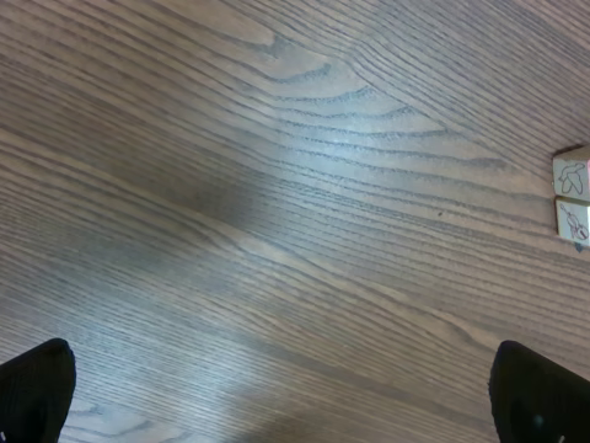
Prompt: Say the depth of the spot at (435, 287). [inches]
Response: 12.1 inches.

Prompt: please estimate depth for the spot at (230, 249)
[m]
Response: 0.272 meters.

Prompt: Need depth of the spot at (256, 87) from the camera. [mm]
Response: 252 millimeters.

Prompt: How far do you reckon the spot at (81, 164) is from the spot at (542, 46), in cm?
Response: 31.7 centimeters.

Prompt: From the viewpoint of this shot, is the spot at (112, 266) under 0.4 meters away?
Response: Yes.

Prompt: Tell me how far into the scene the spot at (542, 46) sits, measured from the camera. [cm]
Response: 28.0 centimeters.

